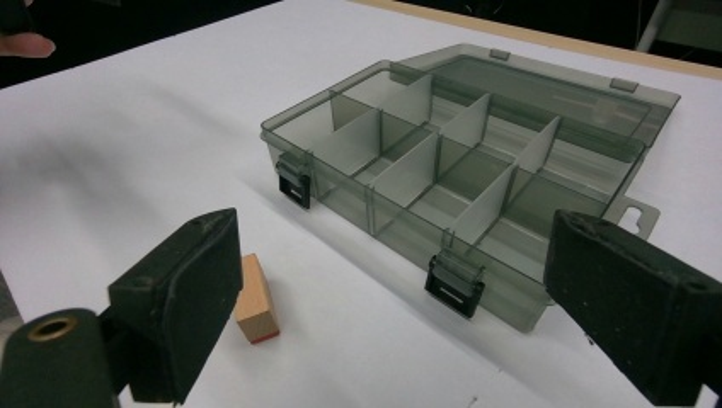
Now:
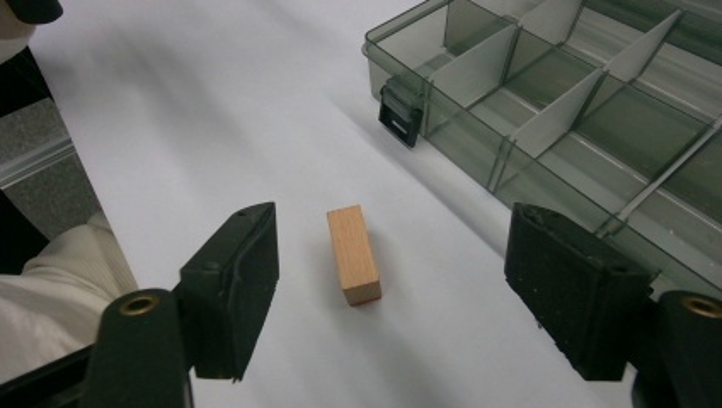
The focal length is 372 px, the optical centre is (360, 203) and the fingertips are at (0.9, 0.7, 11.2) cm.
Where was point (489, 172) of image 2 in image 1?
[366, 218]
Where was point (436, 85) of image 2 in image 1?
[316, 155]
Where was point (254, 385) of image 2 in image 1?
out of view
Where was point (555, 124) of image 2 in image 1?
[415, 177]
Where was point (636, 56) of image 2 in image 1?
[471, 125]
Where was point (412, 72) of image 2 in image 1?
[297, 147]
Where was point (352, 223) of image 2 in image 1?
[248, 268]
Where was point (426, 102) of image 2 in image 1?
[312, 170]
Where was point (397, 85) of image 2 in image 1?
[288, 160]
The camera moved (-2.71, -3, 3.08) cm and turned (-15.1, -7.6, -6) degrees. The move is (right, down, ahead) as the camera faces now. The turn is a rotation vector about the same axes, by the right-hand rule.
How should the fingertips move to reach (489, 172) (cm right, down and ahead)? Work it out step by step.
In image 1: (366, 218)
Lens distortion: small
With the camera's turn undone = (366, 218) rotated by (15.1, 7.6, 6) degrees = (420, 121)
Disparity in x = 420 - 489 = -69 px
Pixels from centre = 420 - 360 = 60 px
Depth = (focal length * move right - pixels from centre * move ahead) / disparity = (372 * (-2.71) - 60 * 3.08) / (-69) = (-1008.12 - 184.8) / (-69) = -1192.92 / (-69) = 17.3 cm
Right of the camera = (x - centre x) * depth / focal length = (489 - 360) * 17.3 / 372 = 6.0 cm
Down from the camera = (y - centre y) * depth / focal length = (172 - 203) * 17.3 / 372 = -1.4 cm
Offset = (right, down, depth) - fingertips = (6.0, -1.4, 17.3) - (0.9, 0.7, 11.2) = (5.1, -2.1, 6.1) cm
Between the fingers? no
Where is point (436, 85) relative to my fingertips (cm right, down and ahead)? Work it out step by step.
In image 1: (316, 155)
Lens distortion: small
With the camera's turn undone = (316, 155) rotated by (15.1, 7.6, 6) degrees = (375, 48)
Disparity in x = 375 - 436 = -61 px
Pixels from centre = 375 - 360 = 15 px
Depth = (focal length * move right - pixels from centre * move ahead) / disparity = (372 * (-2.71) - 15 * 3.08) / (-61) = (-1008.12 - 46.2) / (-61) = -1054.32 / (-61) = 17.3 cm
Right of the camera = (x - centre x) * depth / focal length = (436 - 360) * 17.3 / 372 = 3.5 cm
Down from the camera = (y - centre y) * depth / focal length = (85 - 203) * 17.3 / 372 = -5.5 cm
Offset = (right, down, depth) - fingertips = (3.5, -5.5, 17.3) - (0.9, 0.7, 11.2) = (2.6, -6.2, 6.1) cm
Between the fingers? no
